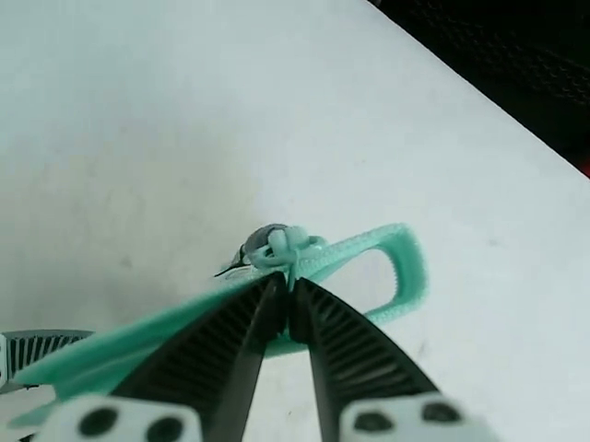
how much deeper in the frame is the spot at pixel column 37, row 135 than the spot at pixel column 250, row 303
The depth offset of the spot at pixel column 37, row 135 relative to the spot at pixel column 250, row 303 is 18.4 cm.
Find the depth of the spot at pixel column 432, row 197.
Relative to the camera, the spot at pixel column 432, row 197 sits at a depth of 35.6 cm.
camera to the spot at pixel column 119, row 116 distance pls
The spot at pixel column 119, row 116 appears at a camera distance of 31.8 cm.
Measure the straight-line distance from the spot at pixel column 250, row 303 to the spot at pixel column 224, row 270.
The Euclidean distance from the spot at pixel column 250, row 303 to the spot at pixel column 224, row 270 measures 19.9 cm.
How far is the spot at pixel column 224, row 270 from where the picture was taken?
The z-distance from the camera to the spot at pixel column 224, row 270 is 31.3 cm.
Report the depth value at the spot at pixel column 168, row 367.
Measured from the camera, the spot at pixel column 168, row 367 is 9.0 cm away.
